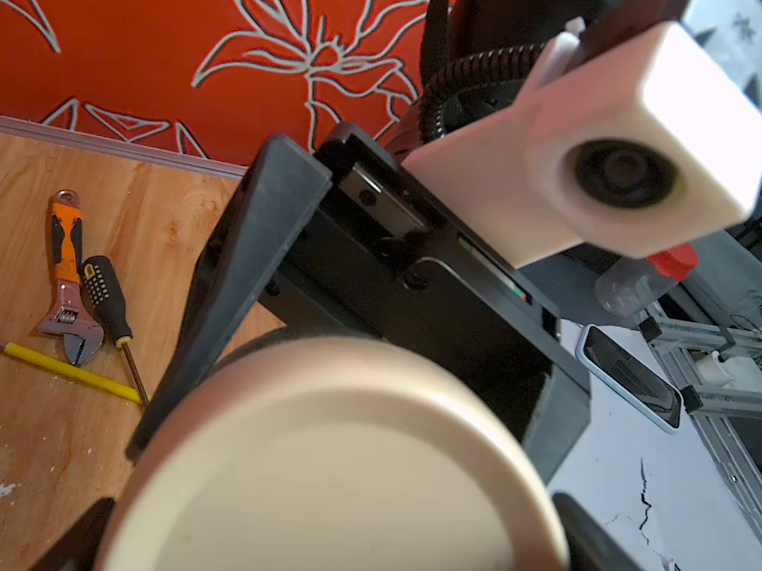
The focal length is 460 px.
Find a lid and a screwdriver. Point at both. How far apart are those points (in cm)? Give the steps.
Lid: at (335, 536), depth ≈ 6.9 cm
Screwdriver: at (101, 290), depth ≈ 44.9 cm
Difference in the image plane ≈ 22.4 cm
Depth difference = 44.9 - 6.9 = 38.0 cm
Total distance = sqrt(difference in the image plane^2 + depth difference^2) = sqrt(22.4^2 + 38.0^2) = 44.1 cm
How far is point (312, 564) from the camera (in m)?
0.07
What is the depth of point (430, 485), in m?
0.07
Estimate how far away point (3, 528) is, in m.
0.34
